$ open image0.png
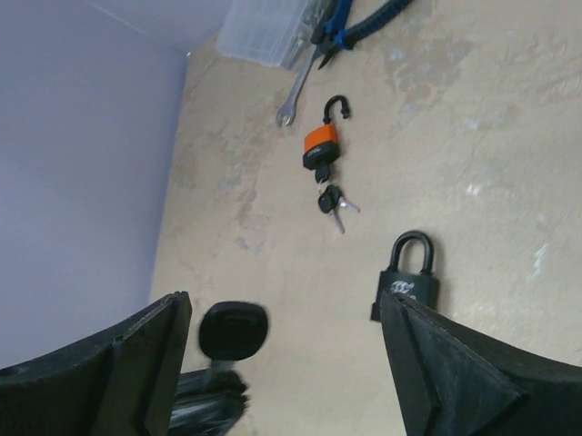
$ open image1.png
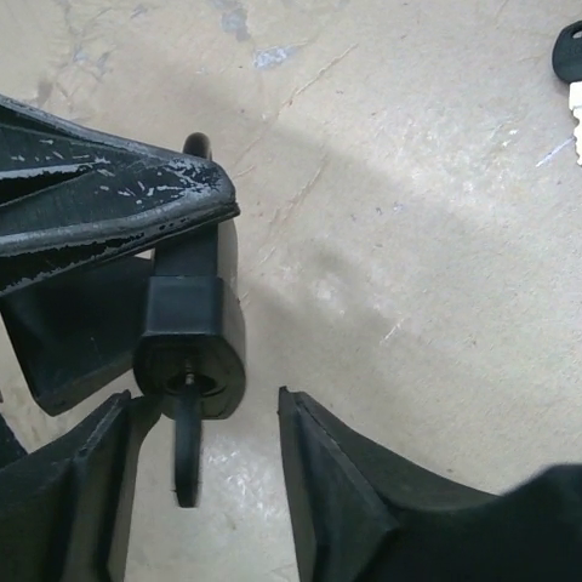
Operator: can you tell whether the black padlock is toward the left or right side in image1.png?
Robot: left
